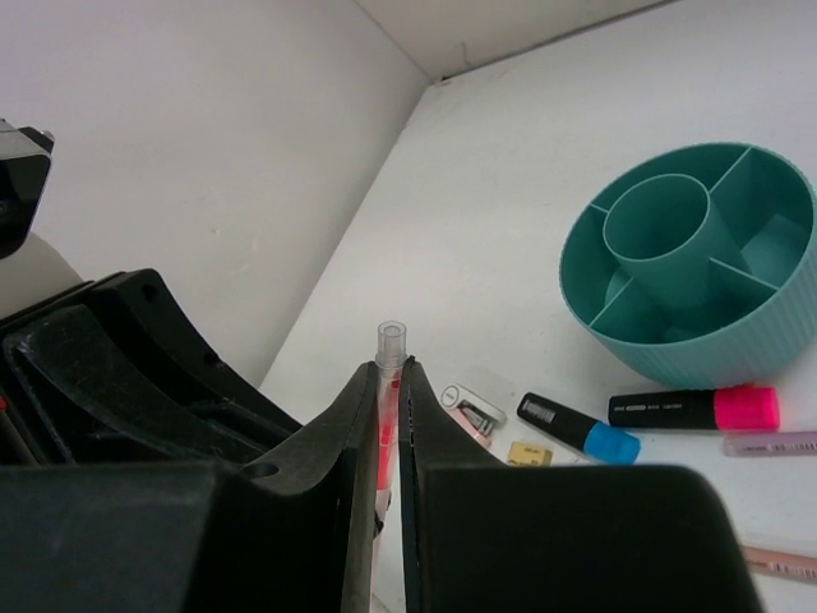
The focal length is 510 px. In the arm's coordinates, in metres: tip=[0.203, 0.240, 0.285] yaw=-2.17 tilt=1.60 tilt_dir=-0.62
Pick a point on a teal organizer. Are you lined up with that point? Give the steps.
Teal organizer: pixel (687, 268)
Where the gripper would land if it went straight down: (703, 563)
Gap right in the picture ≈ 0.073 m (measured in the arm's xy plane; from this camera angle, the point appears left of the landing spot)
Gap up in the picture ≈ 0.121 m
Picture right, in the arm's axes = (cos(yaw), sin(yaw)) = (cos(-2.17), sin(-2.17)) = (-0.564, -0.826)
Picture up, in the arm's axes = (-sin(yaw), cos(yaw)) = (0.826, -0.564)
Move = gap right · picture right + gap up · picture up = 0.073 · (-0.564, -0.826) + 0.121 · (0.826, -0.564) = (0.059, -0.129) m
New position = tip + move = (0.203, 0.240) + (0.059, -0.129) = (0.262, 0.111) m
Length of the move = √(0.059² + (-0.129)²) = 0.142 m
Lined up (within 0.02 m)? 0.142 ≥ 0.02, so no
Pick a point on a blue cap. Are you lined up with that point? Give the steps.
Blue cap: pixel (610, 446)
Where the gripper would land if it went straight down: (703, 563)
Gap right in the picture ≈ -0.027 m
Gap up in the picture ≈ 0.078 m
Picture right, in the arm's axes = (cos(yaw), sin(yaw)) = (cos(-2.17), sin(-2.17)) = (-0.564, -0.826)
Picture up, in the arm's axes = (-sin(yaw), cos(yaw)) = (0.826, -0.564)
Move = gap right · picture right + gap up · picture up = -0.027 · (-0.564, -0.826) + 0.078 · (0.826, -0.564) = (0.080, -0.022) m
New position = tip + move = (0.203, 0.240) + (0.080, -0.022) = (0.283, 0.218) m
Length of the move = √(0.080² + (-0.022)²) = 0.083 m
Lined up (within 0.02 m)? 0.083 ≥ 0.02, so no
